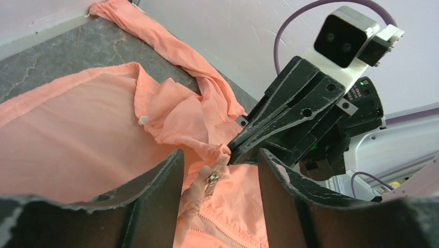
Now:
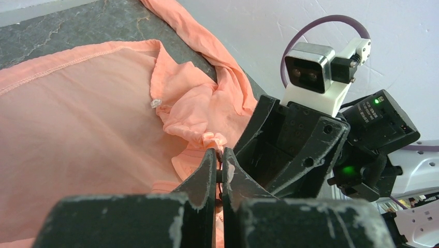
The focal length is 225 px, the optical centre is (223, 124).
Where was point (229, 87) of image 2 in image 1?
[213, 96]
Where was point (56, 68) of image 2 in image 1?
[37, 103]
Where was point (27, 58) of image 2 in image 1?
[6, 98]
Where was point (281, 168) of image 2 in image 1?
moved
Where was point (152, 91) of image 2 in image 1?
[137, 113]
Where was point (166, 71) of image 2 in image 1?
[148, 92]
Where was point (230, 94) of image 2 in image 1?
[215, 103]
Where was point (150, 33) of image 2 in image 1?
[128, 54]
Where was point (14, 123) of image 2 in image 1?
[0, 165]
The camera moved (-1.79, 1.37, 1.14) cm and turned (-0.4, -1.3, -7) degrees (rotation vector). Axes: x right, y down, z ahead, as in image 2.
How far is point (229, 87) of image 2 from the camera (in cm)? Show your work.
In image 1: (213, 96)
Lens distortion: small
Without the rotation = (213, 96) rotated by (0.4, 1.3, 7) degrees = (222, 94)
Disparity in x = 222 − 229 = -7 px, too small to triangulate
Depth ≈ 47.2 cm
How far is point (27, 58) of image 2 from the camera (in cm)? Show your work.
In image 1: (6, 98)
Lens distortion: small
Without the rotation = (6, 98) rotated by (0.4, 1.3, 7) degrees = (20, 72)
Disparity in y = 72 − 58 = 14 px
Pixels from centre = 72 − 124 = -52 px
Depth = (focal length × move down − pixels from centre × move ahead) ÷ disparity = (225 × 1.37 − (-52) × 1.14) ÷ 14 = (308.25 − (-59.28)) ÷ 14 = 367.53 ÷ 14 = 26.3 cm
